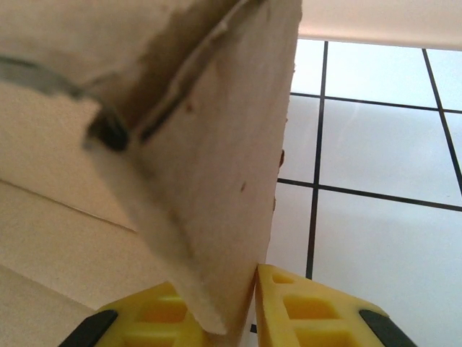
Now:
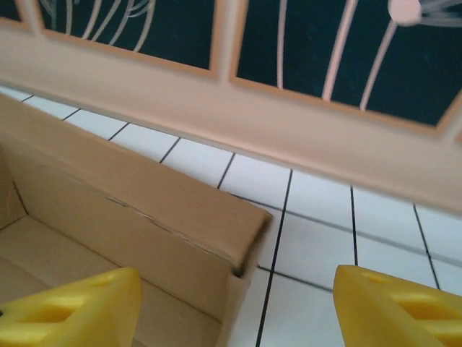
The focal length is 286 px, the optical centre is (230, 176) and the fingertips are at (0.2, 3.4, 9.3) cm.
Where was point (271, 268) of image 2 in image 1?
[313, 182]
